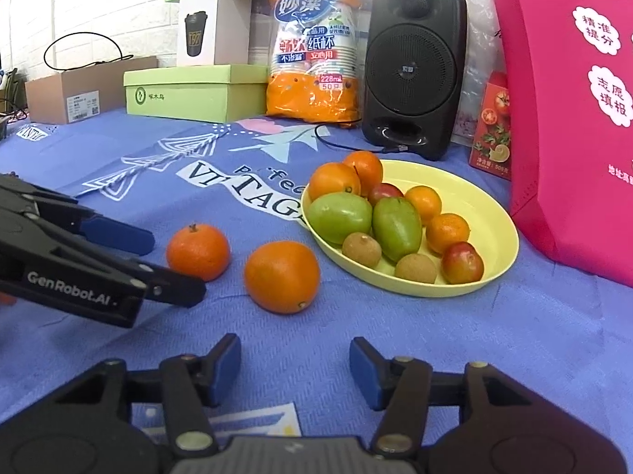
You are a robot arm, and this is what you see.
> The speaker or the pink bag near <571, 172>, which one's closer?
the pink bag
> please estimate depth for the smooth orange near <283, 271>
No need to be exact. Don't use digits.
seven inches
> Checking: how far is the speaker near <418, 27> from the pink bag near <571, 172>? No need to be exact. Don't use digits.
ten inches
